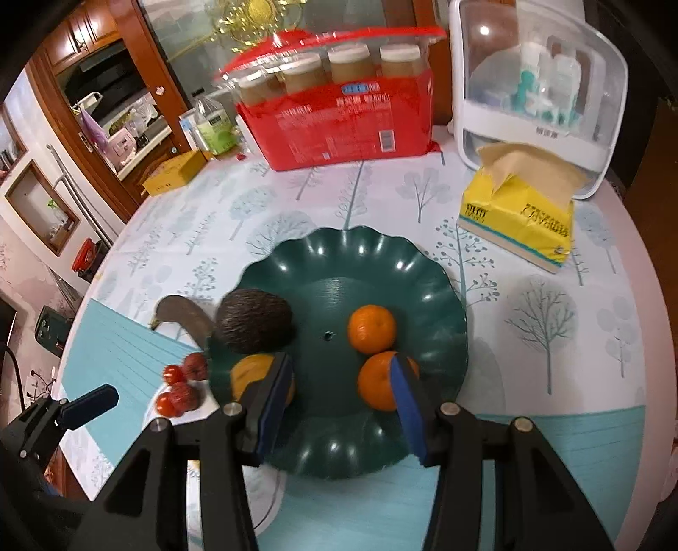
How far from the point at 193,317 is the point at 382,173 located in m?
0.322

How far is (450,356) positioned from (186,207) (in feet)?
1.727

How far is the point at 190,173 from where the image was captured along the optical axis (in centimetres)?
50.8

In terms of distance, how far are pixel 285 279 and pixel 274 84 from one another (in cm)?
27.9

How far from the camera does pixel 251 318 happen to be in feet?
0.682

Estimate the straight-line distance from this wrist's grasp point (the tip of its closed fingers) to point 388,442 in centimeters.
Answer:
9.2

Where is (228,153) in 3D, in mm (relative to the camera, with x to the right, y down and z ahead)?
(-267, -329, 511)

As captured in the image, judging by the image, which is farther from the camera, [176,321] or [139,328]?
[139,328]

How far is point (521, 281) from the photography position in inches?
8.89

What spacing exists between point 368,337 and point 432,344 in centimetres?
5.6

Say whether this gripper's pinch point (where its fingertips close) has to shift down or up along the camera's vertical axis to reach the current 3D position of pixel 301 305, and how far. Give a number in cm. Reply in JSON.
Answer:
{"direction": "up", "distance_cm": 2.2}

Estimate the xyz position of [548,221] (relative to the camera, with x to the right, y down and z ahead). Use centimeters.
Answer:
(21.1, -7.1, 19.3)

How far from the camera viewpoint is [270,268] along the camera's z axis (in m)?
0.277

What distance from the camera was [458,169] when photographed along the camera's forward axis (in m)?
0.335

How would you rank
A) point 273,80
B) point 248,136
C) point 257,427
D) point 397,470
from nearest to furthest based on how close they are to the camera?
1. point 257,427
2. point 397,470
3. point 273,80
4. point 248,136

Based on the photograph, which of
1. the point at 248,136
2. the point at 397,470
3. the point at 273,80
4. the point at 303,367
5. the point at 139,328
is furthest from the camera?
the point at 248,136

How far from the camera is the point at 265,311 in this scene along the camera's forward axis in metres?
0.214

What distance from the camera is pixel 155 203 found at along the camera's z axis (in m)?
0.515

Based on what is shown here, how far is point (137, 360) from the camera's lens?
0.909ft

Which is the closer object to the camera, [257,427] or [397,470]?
[257,427]

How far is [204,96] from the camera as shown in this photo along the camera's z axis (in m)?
0.390

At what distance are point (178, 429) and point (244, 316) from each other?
147 millimetres

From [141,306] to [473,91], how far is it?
1.876 ft

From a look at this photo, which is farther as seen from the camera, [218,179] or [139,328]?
[218,179]

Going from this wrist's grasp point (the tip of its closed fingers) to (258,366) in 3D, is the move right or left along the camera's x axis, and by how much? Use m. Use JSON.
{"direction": "left", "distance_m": 0.063}

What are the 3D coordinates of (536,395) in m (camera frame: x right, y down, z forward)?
(0.175, 0.093, 0.168)

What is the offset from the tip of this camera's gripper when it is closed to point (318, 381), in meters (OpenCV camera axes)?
(-0.020, 0.042, 0.087)
